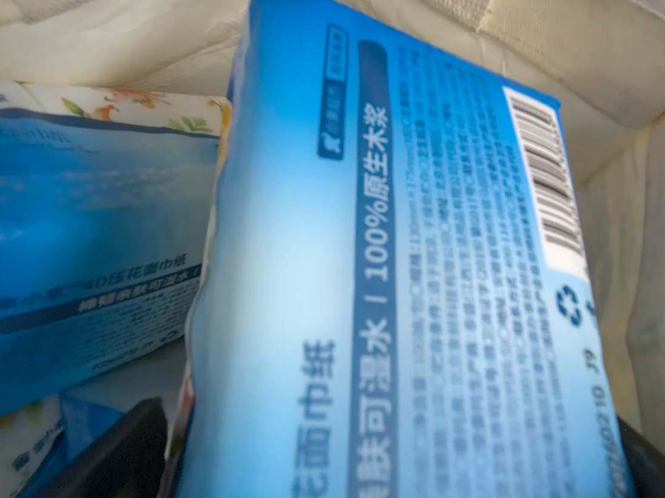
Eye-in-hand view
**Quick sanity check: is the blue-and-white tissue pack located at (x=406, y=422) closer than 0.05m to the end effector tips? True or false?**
True

